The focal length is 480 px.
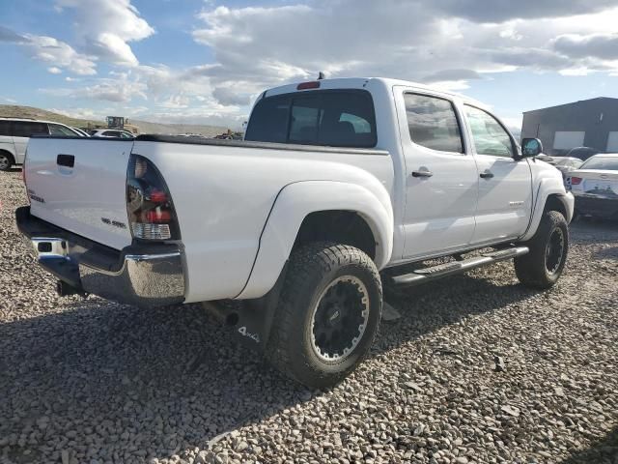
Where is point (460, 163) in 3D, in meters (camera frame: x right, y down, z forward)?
(1.25, -0.56, 4.01)

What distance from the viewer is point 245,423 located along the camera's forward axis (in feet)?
8.89

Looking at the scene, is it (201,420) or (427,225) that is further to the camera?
(427,225)

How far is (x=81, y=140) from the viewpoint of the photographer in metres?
2.74

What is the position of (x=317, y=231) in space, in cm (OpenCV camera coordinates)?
(6, 0, 333)

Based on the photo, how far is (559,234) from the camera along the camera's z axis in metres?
5.62

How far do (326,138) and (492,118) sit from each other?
1974 mm

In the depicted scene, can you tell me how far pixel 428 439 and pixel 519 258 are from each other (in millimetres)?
3334

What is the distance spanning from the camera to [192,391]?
9.84 feet

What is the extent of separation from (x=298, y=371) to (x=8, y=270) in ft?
13.0

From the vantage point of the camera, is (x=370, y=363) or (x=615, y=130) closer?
(x=370, y=363)

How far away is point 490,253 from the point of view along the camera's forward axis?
4.73 meters

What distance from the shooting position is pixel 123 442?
8.14 ft

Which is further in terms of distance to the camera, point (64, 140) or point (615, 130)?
point (615, 130)

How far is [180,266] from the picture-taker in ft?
7.60

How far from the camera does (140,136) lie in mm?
2299

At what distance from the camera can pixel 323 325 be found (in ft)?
10.1

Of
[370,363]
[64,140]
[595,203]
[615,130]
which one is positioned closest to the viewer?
[64,140]

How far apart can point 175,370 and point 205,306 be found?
23.6 inches

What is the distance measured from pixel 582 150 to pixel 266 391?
25848mm

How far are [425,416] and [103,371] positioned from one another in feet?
6.76

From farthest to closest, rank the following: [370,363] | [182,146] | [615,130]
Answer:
1. [615,130]
2. [370,363]
3. [182,146]

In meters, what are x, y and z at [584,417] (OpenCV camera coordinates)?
(1.69, 1.14, 2.97)
